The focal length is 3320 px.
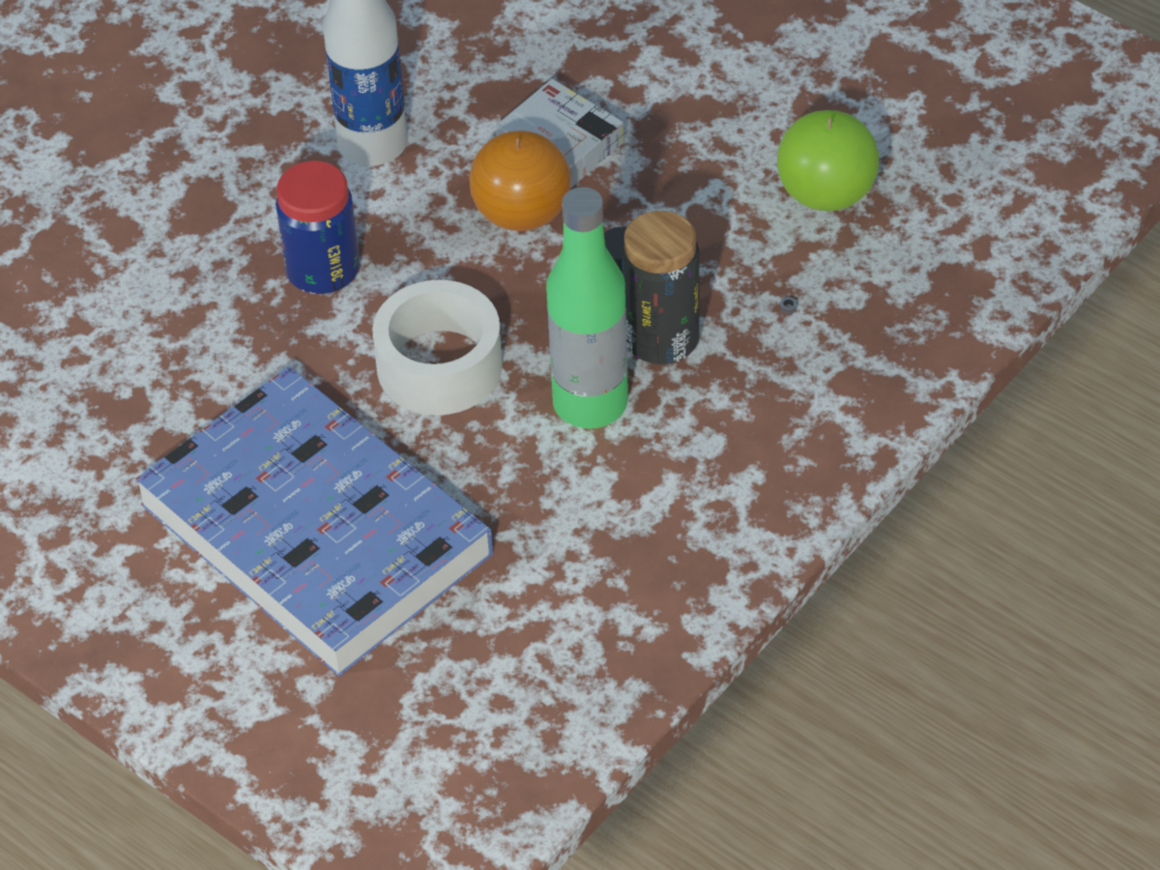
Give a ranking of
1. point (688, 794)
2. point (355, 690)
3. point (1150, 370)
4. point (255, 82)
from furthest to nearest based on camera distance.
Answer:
point (1150, 370) → point (688, 794) → point (255, 82) → point (355, 690)

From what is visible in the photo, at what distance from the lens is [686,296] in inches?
102.47

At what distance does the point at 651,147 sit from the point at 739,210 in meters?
0.104

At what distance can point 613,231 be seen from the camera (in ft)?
8.773

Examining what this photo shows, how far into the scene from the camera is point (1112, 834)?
3405 millimetres

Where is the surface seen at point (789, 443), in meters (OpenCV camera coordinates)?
(0.165, 0.006, 2.609)

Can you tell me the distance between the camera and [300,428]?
2590 millimetres

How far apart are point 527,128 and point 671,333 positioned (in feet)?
0.892

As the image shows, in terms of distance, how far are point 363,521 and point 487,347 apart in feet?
0.606

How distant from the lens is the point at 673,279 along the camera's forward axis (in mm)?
2578

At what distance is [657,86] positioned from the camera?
112.56 inches

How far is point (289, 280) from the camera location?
272.2cm

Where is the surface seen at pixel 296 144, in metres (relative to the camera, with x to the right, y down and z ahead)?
(-0.242, -0.248, 2.828)

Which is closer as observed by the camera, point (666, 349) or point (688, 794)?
point (666, 349)

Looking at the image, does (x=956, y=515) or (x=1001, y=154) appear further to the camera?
(x=956, y=515)

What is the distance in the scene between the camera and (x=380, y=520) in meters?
2.531

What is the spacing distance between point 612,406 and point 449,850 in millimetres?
411
